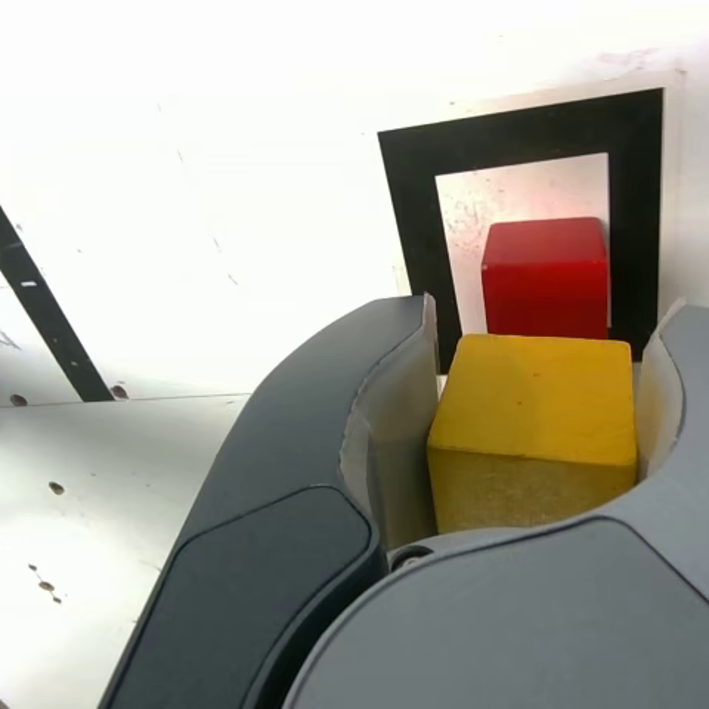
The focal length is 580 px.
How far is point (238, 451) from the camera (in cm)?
8.3
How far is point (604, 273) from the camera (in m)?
0.181
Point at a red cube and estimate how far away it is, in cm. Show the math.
Position in the image: (545, 269)
Endpoints: (482, 277), (607, 277)
Span in pixels = 607 − 482 = 125 px
Actual span ≈ 4.0 cm
Distance from the camera = focal length × actual span ÷ span in pixels = 580 × 4.0 ÷ 125 = 18.6 cm
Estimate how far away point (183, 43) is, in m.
0.200
